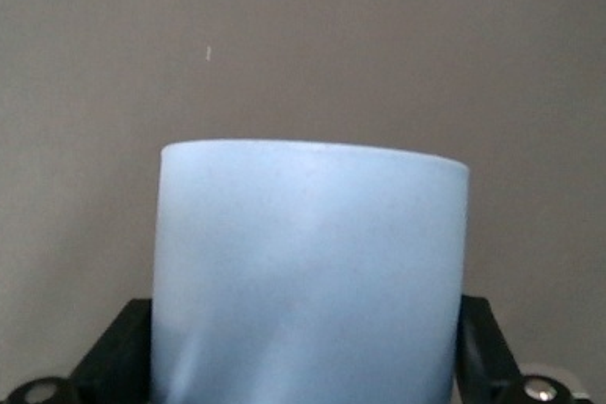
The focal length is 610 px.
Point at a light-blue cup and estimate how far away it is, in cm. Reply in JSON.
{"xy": [308, 268], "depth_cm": 11.4}
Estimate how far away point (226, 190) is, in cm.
11.7
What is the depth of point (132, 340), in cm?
13.5
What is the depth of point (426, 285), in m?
0.126
